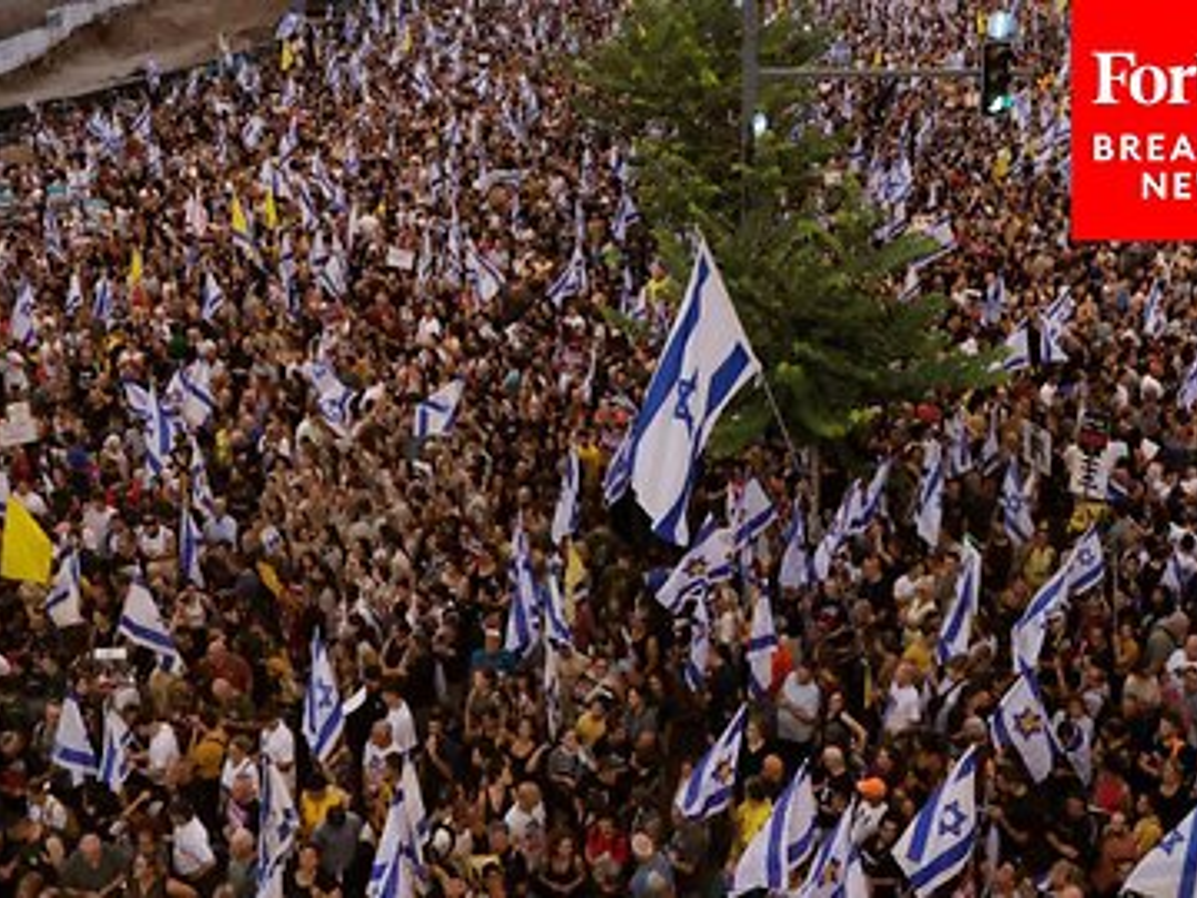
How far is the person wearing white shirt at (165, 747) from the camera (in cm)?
1221.9
